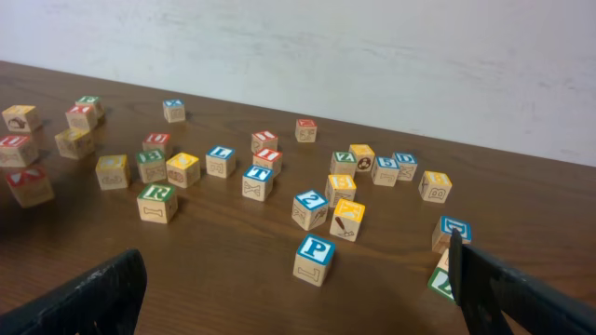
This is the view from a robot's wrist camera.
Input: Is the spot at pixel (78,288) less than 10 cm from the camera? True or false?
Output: true
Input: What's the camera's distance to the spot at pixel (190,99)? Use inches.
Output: 25 in
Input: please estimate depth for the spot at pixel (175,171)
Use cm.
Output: 37 cm
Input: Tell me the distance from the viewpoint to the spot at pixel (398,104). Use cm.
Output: 58 cm
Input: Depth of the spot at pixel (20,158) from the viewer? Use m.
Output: 0.37 m
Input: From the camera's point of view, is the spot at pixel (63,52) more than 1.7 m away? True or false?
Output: false
